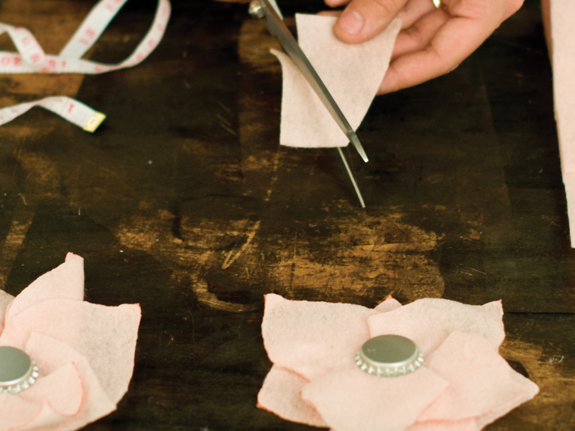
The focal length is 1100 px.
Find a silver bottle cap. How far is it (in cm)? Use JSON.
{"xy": [389, 356], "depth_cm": 46.9}
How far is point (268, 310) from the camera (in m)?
0.498
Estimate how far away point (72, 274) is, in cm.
51.2
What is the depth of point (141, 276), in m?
0.516
